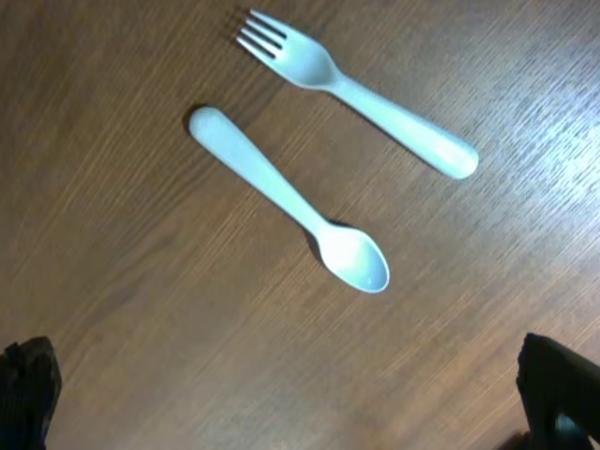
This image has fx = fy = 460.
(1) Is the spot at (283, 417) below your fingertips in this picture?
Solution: Yes.
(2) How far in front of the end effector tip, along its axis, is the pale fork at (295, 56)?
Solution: About 189 mm along the axis.
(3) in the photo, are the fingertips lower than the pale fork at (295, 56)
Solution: Yes.
